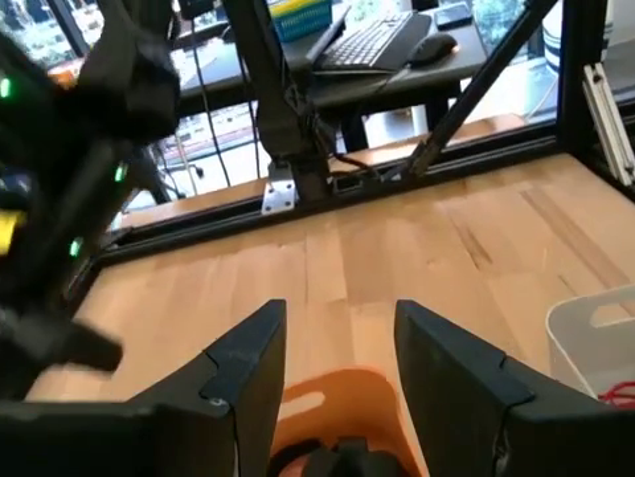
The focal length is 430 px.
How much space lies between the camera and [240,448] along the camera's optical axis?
62 mm

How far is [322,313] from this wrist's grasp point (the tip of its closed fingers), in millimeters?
357

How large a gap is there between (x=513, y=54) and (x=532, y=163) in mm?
150

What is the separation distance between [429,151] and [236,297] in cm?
31.8

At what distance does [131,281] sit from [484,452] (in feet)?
2.04

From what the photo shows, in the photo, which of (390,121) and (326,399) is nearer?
(326,399)

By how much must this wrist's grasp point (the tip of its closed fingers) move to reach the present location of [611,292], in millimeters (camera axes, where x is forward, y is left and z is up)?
(180, -190, -16)

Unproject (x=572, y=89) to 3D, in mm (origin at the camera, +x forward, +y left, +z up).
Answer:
(540, -317, 186)

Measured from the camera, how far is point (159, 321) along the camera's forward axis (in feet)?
1.71

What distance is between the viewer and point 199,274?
581 millimetres

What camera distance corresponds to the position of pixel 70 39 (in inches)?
117.81

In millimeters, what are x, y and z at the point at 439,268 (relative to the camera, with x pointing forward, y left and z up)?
(470, -133, -32)

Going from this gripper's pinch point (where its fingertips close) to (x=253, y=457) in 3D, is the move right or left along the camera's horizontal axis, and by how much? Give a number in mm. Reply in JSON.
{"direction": "left", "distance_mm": 18}

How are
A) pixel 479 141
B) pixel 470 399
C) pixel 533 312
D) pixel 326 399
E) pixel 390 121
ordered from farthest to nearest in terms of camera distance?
pixel 390 121 → pixel 479 141 → pixel 533 312 → pixel 326 399 → pixel 470 399

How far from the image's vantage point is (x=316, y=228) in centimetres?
59.7

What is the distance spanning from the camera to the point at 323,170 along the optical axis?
606 mm

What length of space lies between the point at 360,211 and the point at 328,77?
0.44 m

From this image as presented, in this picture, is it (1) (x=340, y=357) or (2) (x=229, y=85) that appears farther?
(2) (x=229, y=85)

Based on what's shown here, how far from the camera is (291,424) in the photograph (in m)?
0.30

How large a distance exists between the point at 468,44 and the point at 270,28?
0.53 metres

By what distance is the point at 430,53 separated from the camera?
32.87 inches

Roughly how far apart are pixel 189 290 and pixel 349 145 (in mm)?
472

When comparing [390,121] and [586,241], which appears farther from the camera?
[390,121]

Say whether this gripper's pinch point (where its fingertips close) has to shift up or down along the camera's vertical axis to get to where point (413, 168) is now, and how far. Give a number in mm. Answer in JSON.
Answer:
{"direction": "up", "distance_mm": 115}

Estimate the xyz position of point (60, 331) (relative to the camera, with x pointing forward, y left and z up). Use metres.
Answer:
(0.216, 0.133, -0.048)

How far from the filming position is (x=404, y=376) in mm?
97

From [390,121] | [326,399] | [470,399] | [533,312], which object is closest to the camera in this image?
[470,399]
